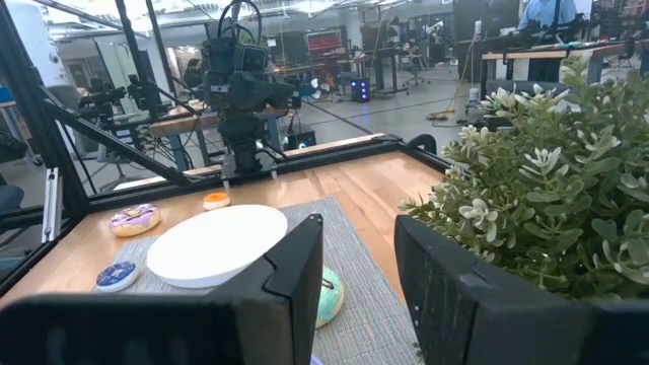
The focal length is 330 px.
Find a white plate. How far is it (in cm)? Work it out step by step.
Position in the image: (215, 243)
Opposite edges: (158, 274), (281, 213)
Size in pixels = √((281 − 158)² + (274 − 213)²) = 137 px
True size ≈ 19.5 cm
Depth = focal length × true size ÷ size in pixels = 330 × 19.5 ÷ 137 = 47.0 cm
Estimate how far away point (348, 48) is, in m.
4.252
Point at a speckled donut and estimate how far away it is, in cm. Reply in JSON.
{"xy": [134, 219], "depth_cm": 56.8}
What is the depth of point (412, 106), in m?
4.210
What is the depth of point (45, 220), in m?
0.606
